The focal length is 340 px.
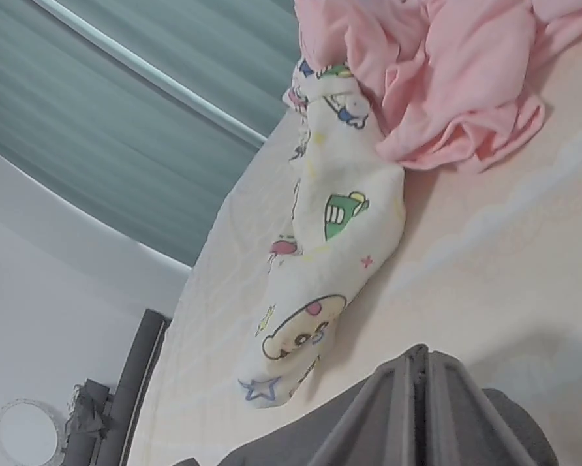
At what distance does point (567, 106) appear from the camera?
0.374 ft

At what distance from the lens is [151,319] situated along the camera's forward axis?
2626mm

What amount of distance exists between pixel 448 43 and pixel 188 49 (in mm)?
1659

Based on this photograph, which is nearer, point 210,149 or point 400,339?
point 400,339

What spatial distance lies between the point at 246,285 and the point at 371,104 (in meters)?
0.372

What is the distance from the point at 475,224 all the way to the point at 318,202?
112 millimetres

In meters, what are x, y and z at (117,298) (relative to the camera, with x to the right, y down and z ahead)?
(-1.319, 0.500, 2.586)

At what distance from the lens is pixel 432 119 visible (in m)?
0.166

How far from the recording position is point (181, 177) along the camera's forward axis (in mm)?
2187

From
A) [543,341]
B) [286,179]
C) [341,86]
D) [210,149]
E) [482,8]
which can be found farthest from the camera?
[210,149]

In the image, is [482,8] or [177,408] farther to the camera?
[177,408]

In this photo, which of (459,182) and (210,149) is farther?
(210,149)

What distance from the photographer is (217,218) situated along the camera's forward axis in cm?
161.5

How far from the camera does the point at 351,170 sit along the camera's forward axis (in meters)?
0.206

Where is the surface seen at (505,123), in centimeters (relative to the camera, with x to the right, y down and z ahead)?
(10.2, -5.3, 13.5)

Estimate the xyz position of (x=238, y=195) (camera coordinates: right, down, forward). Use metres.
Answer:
(-0.190, -0.130, 1.253)

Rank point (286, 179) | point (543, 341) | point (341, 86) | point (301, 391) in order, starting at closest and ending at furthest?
point (543, 341) → point (341, 86) → point (301, 391) → point (286, 179)

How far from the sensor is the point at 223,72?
1.575m

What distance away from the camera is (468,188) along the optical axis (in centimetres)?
16.3

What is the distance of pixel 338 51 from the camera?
20.3 centimetres

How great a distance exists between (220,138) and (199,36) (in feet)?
1.859

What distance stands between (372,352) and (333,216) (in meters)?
0.093

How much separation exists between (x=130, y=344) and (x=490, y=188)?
282.9cm
